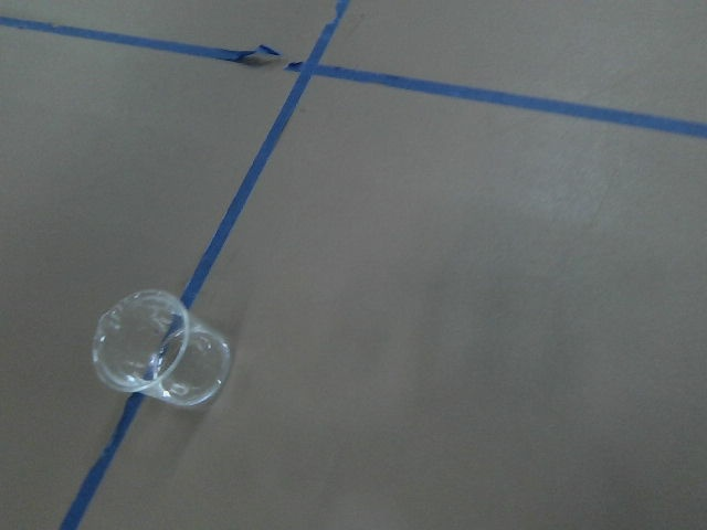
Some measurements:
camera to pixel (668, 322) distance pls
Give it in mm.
Roughly 263 mm
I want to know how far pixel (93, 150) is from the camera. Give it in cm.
Roughly 38.9 cm
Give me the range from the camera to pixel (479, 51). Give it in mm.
Roughly 358 mm
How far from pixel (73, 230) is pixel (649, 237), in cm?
Roughly 37.0 cm
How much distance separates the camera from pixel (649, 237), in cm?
Roughly 28.3 cm
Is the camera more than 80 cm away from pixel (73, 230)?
No
